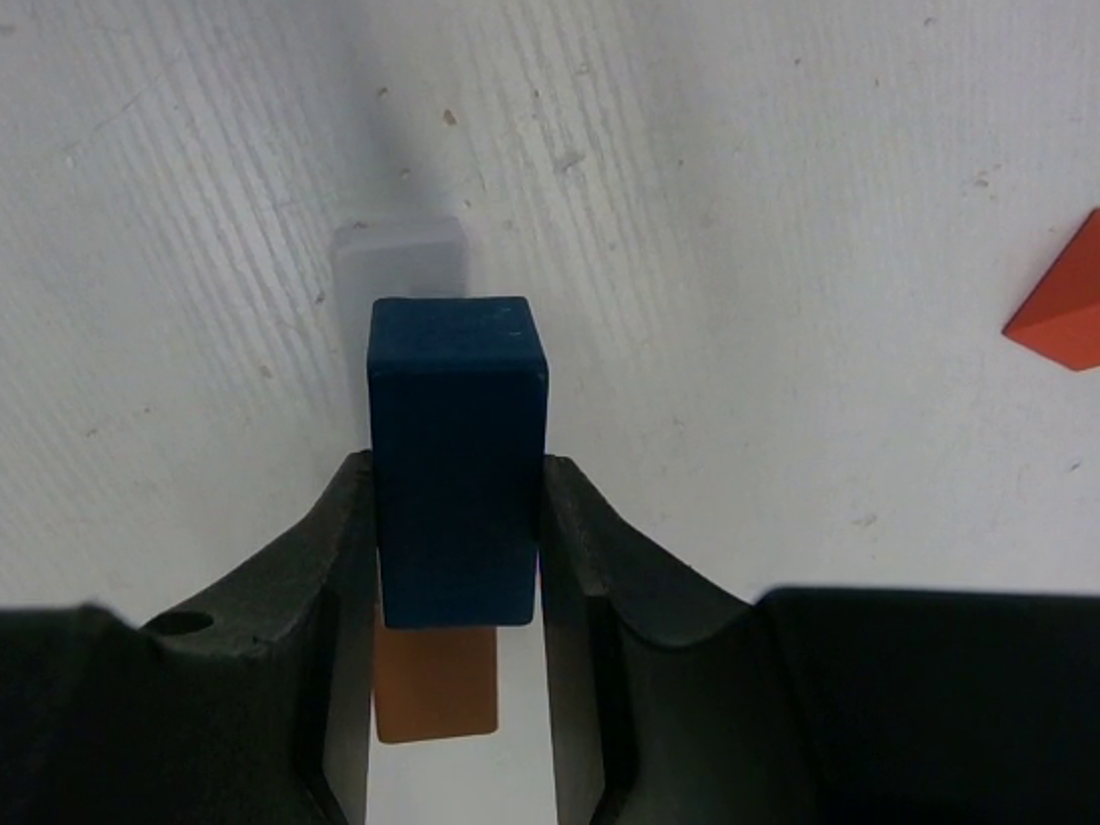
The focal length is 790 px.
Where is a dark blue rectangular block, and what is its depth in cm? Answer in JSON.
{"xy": [455, 369], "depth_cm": 12.5}
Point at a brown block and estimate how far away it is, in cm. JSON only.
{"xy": [433, 673], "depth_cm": 15.2}
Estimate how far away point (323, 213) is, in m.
0.179
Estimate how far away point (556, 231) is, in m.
0.185
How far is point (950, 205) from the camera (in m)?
0.191
